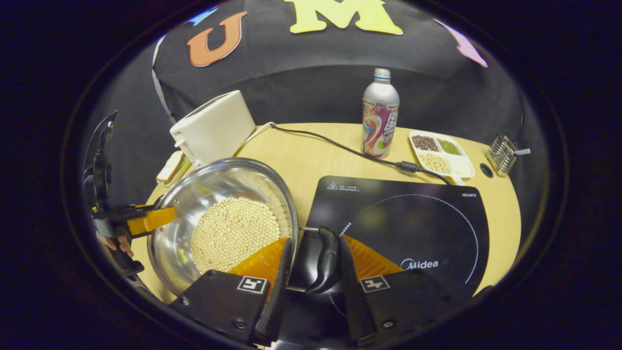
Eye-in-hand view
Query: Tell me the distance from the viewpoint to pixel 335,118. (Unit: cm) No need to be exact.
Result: 52cm
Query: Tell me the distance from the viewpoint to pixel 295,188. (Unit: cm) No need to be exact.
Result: 28cm
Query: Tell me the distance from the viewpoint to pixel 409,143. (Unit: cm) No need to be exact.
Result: 32cm
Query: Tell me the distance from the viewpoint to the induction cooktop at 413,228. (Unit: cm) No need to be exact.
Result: 15cm
